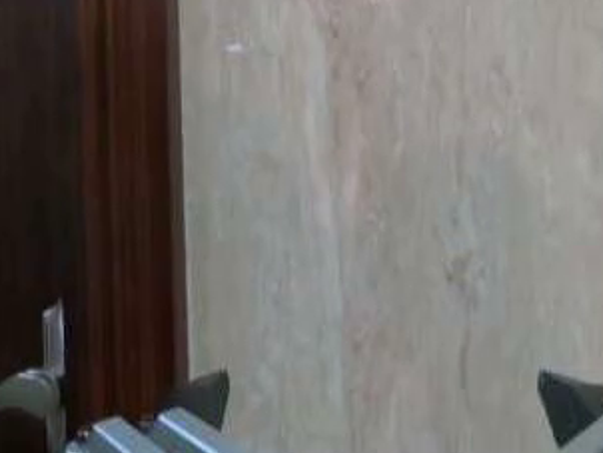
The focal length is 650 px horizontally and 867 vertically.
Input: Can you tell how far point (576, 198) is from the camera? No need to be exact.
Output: 33cm
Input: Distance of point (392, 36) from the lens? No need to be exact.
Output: 35cm
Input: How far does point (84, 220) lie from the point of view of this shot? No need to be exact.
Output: 37cm
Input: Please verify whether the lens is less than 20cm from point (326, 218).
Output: no
